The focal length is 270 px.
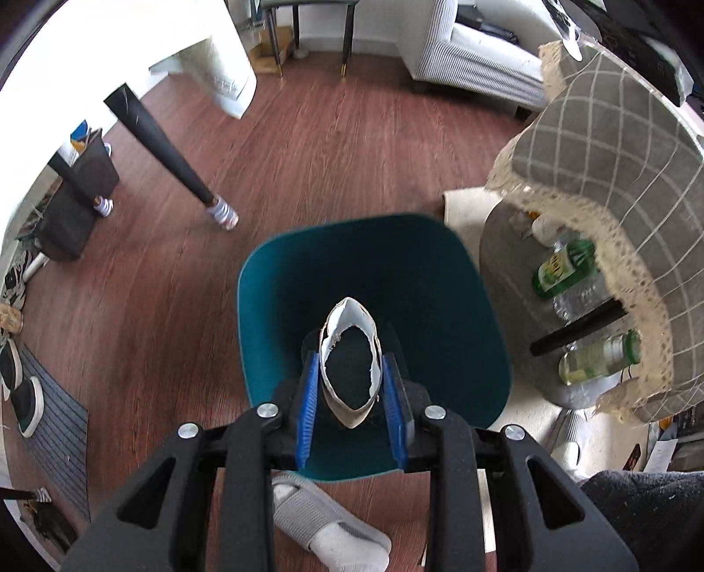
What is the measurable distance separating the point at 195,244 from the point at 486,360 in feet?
2.047

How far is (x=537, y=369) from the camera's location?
1.168 ft

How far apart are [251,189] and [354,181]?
26.6cm

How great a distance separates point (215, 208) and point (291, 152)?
0.311 meters

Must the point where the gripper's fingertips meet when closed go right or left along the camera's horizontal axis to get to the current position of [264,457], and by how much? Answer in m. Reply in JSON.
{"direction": "left", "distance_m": 0.022}

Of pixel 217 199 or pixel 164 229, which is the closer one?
pixel 217 199

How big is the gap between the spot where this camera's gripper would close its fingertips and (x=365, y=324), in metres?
0.022

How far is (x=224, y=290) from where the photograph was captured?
1.717ft

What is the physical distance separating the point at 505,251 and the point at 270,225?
19.64 inches

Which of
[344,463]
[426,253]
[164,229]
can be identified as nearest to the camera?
[344,463]

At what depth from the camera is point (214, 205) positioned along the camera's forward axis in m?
0.502

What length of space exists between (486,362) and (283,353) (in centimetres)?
25.1

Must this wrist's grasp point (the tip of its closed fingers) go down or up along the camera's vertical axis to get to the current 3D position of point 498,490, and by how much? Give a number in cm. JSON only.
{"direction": "down", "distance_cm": 2.2}

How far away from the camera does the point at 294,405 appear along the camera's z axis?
0.276ft

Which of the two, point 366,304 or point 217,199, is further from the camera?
point 217,199

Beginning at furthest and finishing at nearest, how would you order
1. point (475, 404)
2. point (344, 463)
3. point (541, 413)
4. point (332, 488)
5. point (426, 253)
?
point (541, 413) → point (332, 488) → point (426, 253) → point (475, 404) → point (344, 463)

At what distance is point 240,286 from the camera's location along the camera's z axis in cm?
22.3

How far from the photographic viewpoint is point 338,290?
0.382 metres

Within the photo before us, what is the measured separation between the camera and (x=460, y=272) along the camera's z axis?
10.44 inches

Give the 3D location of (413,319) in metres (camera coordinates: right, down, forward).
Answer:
(0.099, 0.042, 0.407)

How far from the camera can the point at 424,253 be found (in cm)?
30.1

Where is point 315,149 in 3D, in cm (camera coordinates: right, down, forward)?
(-9.8, -41.0, 70.0)

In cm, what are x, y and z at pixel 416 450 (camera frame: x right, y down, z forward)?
(1.9, 4.6, 6.7)

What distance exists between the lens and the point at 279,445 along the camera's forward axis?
6.8 cm

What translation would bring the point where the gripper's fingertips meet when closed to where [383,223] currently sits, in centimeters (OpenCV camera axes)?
(3.4, -10.3, 13.3)

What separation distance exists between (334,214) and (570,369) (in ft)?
1.920

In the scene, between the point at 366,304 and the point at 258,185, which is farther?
the point at 258,185
